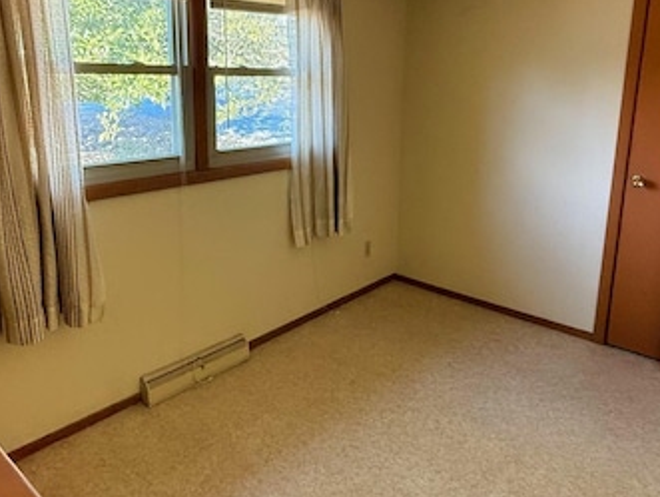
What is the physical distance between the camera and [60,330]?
209cm

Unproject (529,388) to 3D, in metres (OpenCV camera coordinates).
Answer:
(0.94, 0.65, 2.77)

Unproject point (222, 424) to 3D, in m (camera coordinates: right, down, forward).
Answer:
(-0.48, 0.74, 2.36)

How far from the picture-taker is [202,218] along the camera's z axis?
8.28ft

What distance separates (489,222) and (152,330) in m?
2.21

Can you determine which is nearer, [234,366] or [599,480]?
[599,480]

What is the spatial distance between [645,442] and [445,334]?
111 centimetres

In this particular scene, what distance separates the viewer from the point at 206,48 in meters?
2.33

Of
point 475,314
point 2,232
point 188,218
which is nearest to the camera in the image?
point 2,232

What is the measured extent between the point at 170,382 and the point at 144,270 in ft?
1.81

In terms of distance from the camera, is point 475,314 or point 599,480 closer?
point 599,480

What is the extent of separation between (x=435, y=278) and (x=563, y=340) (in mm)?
910

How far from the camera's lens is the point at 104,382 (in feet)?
7.58

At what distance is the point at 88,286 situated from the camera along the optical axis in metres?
2.03

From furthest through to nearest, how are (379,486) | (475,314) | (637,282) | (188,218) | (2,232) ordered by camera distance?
(475,314) > (637,282) > (188,218) > (379,486) > (2,232)

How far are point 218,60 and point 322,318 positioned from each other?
1747 mm

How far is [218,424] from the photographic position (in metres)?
2.36

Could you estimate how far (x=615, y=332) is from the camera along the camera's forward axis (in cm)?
318

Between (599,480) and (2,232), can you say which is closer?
(2,232)

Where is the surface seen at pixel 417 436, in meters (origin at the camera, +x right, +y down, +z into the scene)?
(0.35, 0.76, 2.38)

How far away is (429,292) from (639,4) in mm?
2141

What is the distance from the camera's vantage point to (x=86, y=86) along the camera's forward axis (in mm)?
1985

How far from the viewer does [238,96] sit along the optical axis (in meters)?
2.58
